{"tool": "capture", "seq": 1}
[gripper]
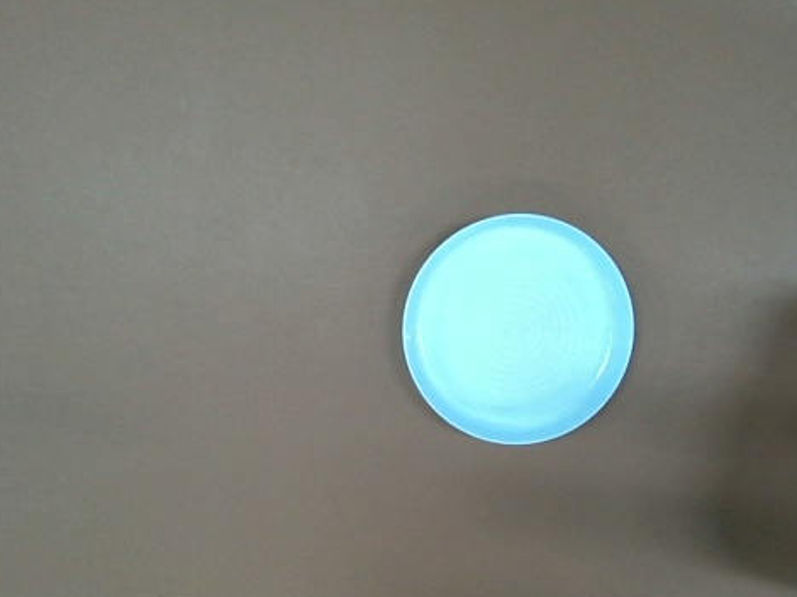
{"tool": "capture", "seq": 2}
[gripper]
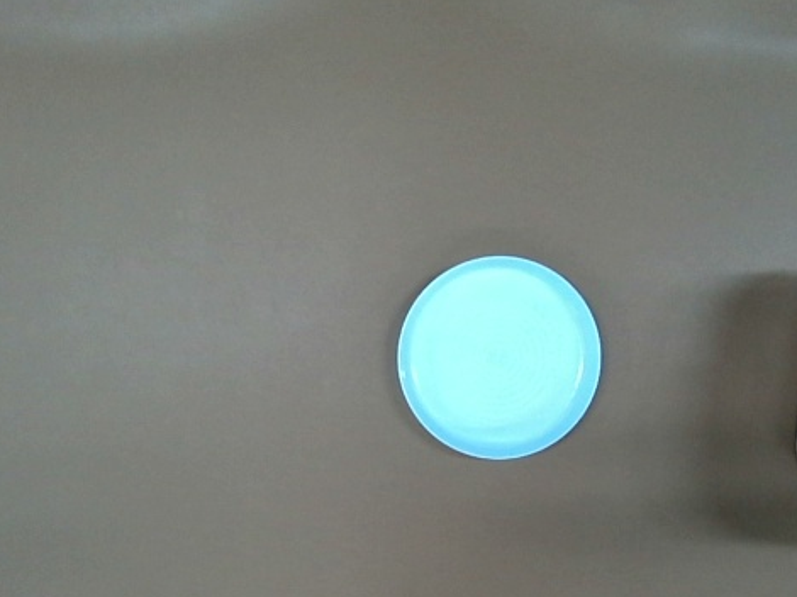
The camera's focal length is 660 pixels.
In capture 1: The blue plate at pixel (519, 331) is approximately 18.8 centimeters in width.
